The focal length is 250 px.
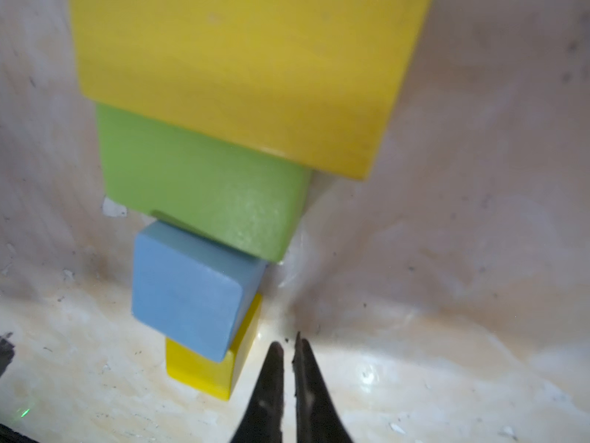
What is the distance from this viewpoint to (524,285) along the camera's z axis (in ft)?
0.247

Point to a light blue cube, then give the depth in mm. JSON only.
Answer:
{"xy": [188, 283], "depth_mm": 63}

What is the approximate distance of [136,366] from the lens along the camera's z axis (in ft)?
0.458

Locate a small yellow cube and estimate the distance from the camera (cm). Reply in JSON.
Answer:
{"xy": [203, 375], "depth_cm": 8.3}

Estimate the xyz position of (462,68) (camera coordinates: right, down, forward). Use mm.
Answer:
(39, -33, 58)

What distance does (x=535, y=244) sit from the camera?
0.230 feet

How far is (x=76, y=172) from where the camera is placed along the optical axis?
0.095 metres

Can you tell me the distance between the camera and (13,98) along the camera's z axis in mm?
88

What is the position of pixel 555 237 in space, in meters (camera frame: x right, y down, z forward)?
(0.069, 0.004, 0.068)

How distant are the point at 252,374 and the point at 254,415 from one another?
2.38 inches

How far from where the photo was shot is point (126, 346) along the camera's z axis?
5.29 inches

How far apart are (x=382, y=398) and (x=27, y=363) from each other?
23.4cm

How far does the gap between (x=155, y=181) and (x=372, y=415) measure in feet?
0.399

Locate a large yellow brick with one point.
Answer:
[240,76]

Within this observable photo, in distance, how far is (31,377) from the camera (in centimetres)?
17.8

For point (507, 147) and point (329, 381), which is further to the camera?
point (329, 381)

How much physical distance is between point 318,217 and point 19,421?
33.7 cm

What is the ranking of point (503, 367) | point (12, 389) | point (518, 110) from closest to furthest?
point (518, 110) < point (503, 367) < point (12, 389)

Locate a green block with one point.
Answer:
[203,183]

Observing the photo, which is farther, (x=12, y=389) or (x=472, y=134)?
(x=12, y=389)

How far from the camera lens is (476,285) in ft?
0.257
